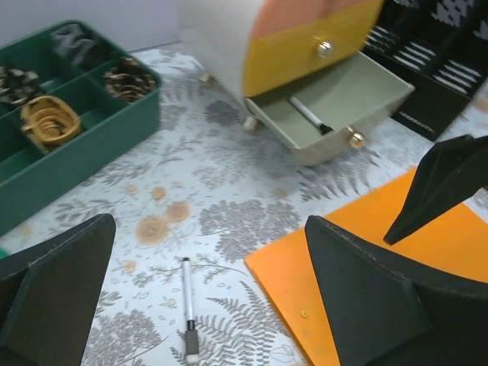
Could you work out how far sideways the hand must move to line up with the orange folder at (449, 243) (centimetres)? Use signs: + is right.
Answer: 30.2
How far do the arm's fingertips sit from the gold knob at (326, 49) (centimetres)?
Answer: 35.3
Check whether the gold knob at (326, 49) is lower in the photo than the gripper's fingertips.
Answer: no
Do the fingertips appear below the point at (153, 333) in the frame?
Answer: no
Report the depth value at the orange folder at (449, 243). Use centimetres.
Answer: 41.3
